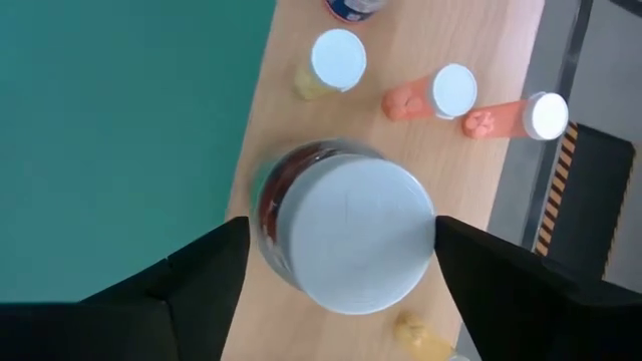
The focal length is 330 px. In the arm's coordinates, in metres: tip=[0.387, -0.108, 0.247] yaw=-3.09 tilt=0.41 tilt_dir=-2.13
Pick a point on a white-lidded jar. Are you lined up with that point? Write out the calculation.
White-lidded jar: at (346, 232)
Going straight down, the gripper lands at: (350, 233)
Error right in the image ~ -0.007 m
Error up in the image ~ 0.003 m
Image right, in the arm's axes = (cos(yaw), sin(yaw)) = (cos(-3.09), sin(-3.09)) = (-0.999, -0.052)
Image up, in the arm's axes = (-sin(yaw), cos(yaw)) = (0.052, -0.999)
Move = error right * image right + error up * image up = -0.007 * (-0.999, -0.052) + 0.003 * (0.052, -0.999) = (0.007, -0.003) m
Goal = tip + move = (0.387, -0.108) + (0.007, -0.003) = (0.394, -0.111) m
Length of the move = sqrt(0.007**2 + (-0.003)**2) = 0.008 m
Lined up (within 0.02 m)? 0.008 < 0.02, so yes
